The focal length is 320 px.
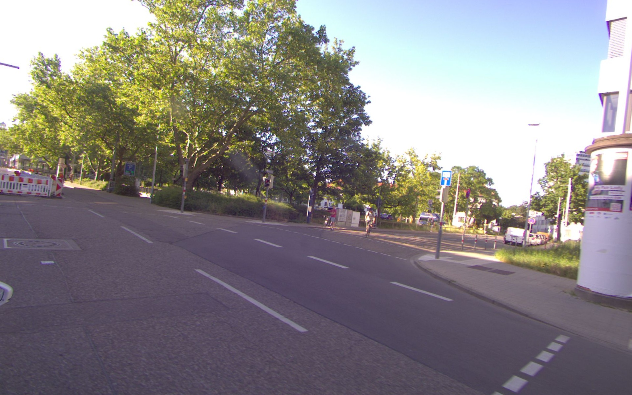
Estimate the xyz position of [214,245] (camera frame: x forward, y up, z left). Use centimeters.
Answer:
(945, -109, 299)

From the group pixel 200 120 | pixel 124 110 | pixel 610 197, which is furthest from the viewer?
pixel 124 110

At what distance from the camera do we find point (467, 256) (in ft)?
51.5

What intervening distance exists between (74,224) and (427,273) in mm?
10947

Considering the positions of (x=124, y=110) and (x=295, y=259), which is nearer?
(x=295, y=259)

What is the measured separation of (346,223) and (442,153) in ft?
70.7

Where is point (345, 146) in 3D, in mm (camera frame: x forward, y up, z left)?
(30183, 5341, -2640)

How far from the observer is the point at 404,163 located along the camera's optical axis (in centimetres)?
4485

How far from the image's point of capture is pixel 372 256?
12.1 metres

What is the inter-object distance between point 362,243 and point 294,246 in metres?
5.19

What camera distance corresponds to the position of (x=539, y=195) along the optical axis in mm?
76695

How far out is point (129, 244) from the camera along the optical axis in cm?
779

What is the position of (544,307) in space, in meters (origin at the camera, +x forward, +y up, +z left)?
(7.18, -2.16, -5.02)

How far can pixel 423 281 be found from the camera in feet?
28.3

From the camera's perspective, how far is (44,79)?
32699mm

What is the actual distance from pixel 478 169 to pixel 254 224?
73.8 m

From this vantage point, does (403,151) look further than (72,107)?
Yes

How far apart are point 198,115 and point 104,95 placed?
16.4 meters

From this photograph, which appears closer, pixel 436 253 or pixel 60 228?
pixel 60 228

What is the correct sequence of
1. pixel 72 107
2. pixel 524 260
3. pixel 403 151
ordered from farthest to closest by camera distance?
1. pixel 403 151
2. pixel 72 107
3. pixel 524 260

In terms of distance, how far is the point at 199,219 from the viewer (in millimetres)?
18392

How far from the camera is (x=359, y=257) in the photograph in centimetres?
1139

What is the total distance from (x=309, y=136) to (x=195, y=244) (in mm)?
24692
